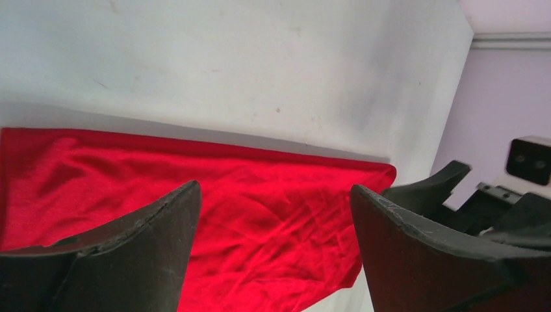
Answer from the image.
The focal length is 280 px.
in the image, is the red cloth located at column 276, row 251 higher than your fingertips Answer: no
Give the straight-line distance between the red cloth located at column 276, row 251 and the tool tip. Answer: 18.7 cm
